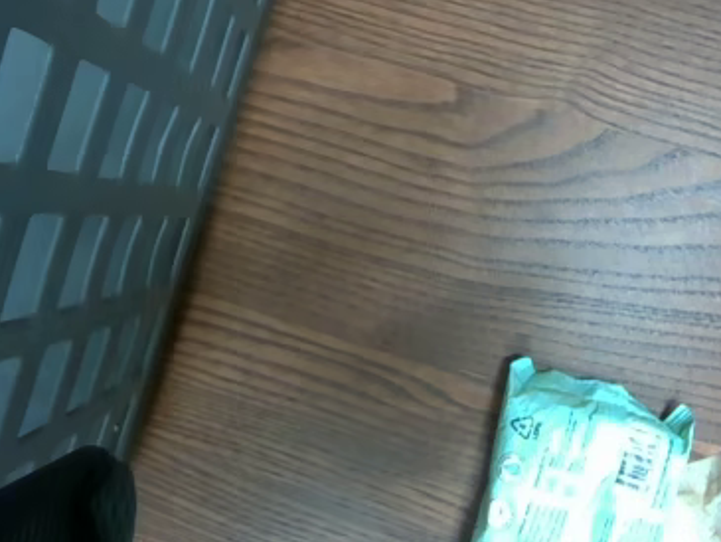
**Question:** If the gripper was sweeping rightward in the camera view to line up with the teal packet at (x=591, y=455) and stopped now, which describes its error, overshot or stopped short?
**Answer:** stopped short

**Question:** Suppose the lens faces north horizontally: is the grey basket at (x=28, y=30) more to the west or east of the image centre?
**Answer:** west

